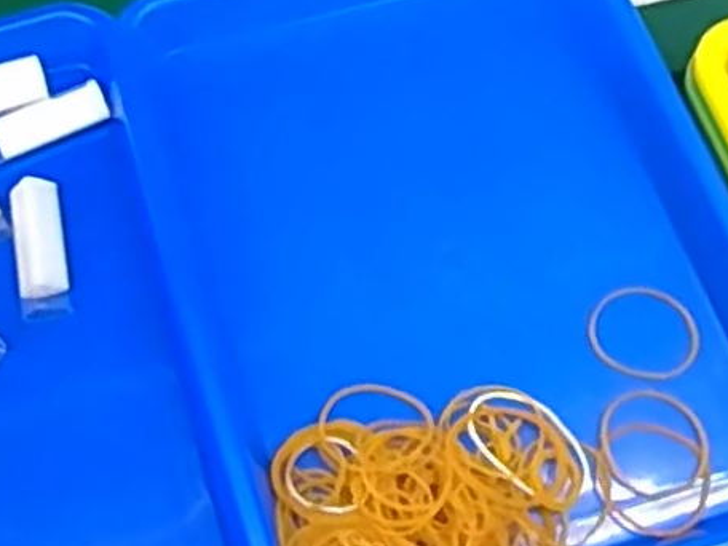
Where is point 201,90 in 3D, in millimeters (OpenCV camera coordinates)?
(-79, -86, 488)

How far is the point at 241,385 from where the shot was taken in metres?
0.46

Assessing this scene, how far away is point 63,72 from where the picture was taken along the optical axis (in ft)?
1.63

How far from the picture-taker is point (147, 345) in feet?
1.49

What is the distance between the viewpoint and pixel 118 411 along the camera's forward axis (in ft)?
1.46

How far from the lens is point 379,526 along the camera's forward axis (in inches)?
16.02

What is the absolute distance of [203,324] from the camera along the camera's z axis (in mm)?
461

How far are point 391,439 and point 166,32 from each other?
0.737 feet

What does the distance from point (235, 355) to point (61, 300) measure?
0.273 feet

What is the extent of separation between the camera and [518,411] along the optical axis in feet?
1.44

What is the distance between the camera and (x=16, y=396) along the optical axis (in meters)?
0.45

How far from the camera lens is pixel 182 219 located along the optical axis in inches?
18.57

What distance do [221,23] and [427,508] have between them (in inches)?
9.87

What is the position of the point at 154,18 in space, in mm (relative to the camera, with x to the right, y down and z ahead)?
(-103, -123, 499)

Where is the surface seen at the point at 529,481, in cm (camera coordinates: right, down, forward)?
(6.8, 8.7, 42.6)
